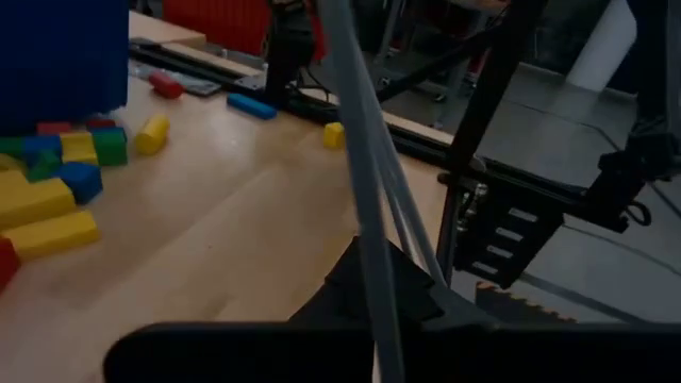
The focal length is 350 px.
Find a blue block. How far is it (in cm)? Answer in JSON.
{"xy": [239, 101], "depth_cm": 60.8}
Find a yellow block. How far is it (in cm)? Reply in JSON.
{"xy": [67, 232], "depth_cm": 29.6}
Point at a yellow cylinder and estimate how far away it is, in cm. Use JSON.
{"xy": [152, 136], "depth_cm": 43.5}
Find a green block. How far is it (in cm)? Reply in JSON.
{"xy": [48, 164], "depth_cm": 35.2}
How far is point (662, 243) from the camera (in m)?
2.083
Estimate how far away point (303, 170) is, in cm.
49.6
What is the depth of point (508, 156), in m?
2.656
